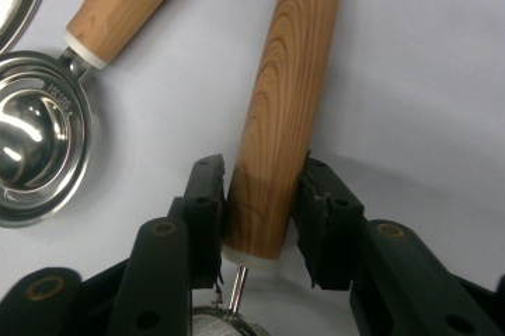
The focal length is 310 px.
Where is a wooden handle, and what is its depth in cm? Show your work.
Position in the image: (291, 72)
Edges: (246, 123), (309, 137)
Size in pixels = sqrt((309 - 246)^2 + (137 - 123)^2) = 65 px
True size ≈ 1.8 cm
Depth = focal length * true size / size in pixels = 310 * 1.8 / 65 = 8.6 cm
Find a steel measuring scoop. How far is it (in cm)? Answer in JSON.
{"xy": [18, 139], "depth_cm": 12.9}
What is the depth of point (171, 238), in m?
0.067
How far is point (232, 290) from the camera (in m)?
0.114
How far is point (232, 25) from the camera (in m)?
0.119
